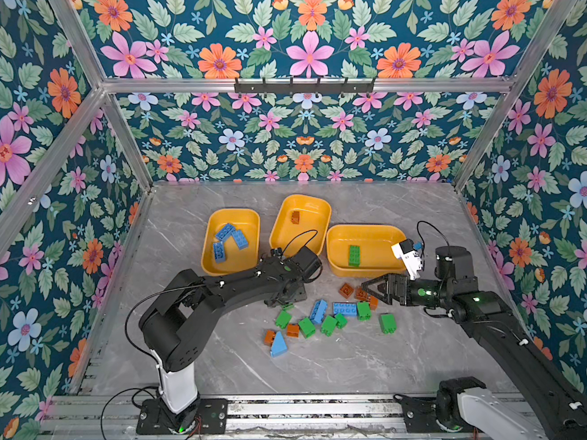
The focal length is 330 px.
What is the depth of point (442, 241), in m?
1.06
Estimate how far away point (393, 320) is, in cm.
88.1
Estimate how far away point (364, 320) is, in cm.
89.2
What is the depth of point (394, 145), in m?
1.13
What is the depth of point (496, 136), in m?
1.06
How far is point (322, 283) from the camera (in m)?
0.97
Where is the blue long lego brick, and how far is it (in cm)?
(229, 228), 106.4 cm
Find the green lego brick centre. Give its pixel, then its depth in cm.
(363, 309), 89.6 cm
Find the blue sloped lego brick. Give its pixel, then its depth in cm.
(278, 347), 83.0 cm
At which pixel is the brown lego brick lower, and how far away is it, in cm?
(293, 330), 87.5 cm
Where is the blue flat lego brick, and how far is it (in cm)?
(348, 308), 89.8 cm
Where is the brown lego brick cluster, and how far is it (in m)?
(346, 290), 0.942 m
